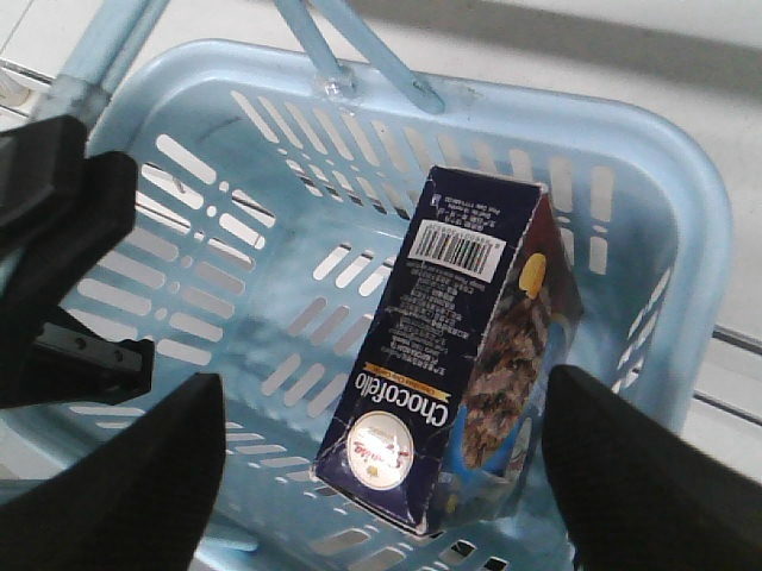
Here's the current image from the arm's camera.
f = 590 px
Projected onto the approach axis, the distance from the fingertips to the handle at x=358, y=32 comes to 11.2 cm.
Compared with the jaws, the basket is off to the left.
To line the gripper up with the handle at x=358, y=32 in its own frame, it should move 0.6 cm left and 7.3 cm up.
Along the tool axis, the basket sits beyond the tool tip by 27.0 cm.
